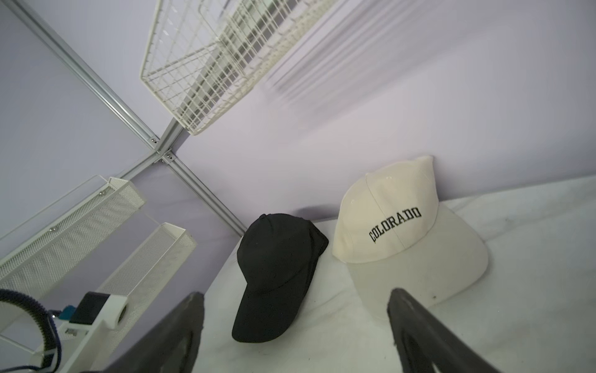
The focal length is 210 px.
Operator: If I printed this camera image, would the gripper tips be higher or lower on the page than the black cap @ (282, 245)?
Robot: lower
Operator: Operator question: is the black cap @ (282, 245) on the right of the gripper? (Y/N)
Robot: N
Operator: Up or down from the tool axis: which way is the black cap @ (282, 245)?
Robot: down
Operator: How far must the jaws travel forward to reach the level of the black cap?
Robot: 9.3 in
